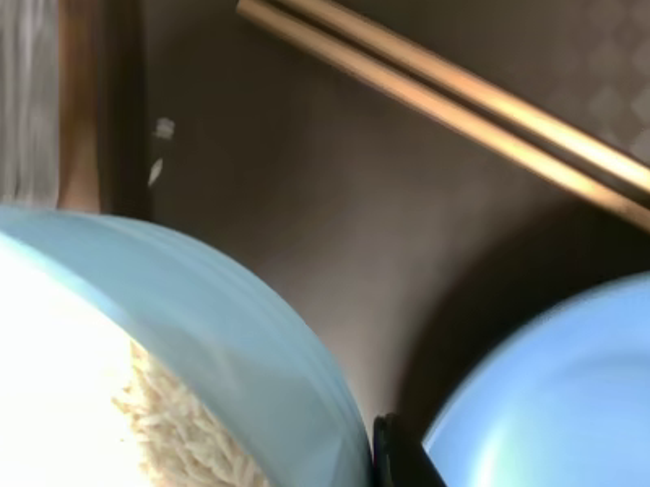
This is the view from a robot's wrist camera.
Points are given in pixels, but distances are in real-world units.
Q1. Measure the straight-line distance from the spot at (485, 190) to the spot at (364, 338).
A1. ~7.6 centimeters

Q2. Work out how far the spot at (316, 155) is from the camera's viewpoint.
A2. ~20.8 centimeters

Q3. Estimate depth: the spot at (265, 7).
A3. ~20.4 centimeters

